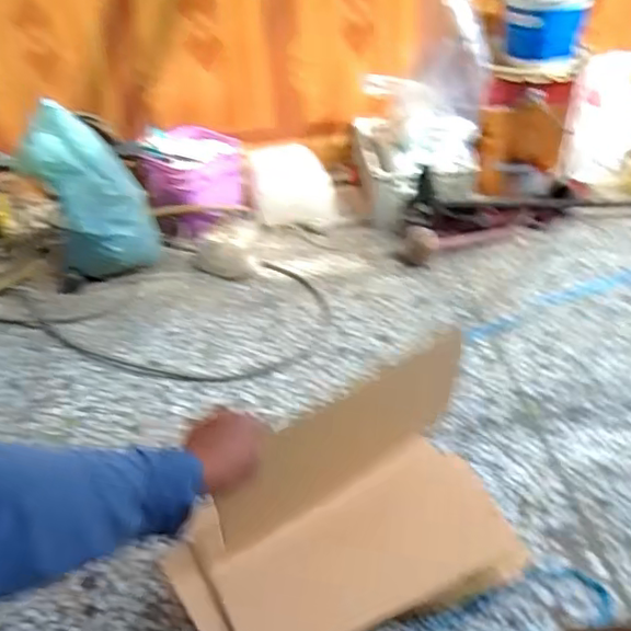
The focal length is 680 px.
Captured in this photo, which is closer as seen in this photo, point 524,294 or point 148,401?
point 148,401

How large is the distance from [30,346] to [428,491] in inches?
35.81

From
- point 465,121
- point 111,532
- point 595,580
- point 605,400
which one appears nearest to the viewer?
point 111,532

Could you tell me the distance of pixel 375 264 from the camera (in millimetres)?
1526

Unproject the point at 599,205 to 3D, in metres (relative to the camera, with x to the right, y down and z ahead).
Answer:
(0.656, -0.253, 1.575)

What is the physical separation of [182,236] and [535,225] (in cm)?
83.2

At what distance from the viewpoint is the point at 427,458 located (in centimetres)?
88.2

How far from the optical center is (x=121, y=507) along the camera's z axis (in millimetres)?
540

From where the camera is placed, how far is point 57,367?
1.334m

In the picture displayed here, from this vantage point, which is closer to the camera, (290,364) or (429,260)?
(290,364)

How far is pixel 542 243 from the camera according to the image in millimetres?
1538

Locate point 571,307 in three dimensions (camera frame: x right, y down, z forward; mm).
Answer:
(512, -16, 1358)

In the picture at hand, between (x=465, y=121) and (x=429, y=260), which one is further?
(x=465, y=121)

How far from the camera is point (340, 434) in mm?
912

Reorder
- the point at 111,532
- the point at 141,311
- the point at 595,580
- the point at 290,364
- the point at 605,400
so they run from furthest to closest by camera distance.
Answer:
the point at 141,311 → the point at 290,364 → the point at 605,400 → the point at 595,580 → the point at 111,532

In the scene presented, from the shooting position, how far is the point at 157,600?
928 mm

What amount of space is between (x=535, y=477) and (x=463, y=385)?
221mm

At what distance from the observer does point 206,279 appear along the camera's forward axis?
59.75 inches

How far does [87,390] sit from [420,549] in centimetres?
71.3

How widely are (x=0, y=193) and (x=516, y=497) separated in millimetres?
1367

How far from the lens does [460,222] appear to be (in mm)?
1559

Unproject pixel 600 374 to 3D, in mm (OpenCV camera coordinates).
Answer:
(509, 105, 1202)

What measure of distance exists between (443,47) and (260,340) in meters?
0.729
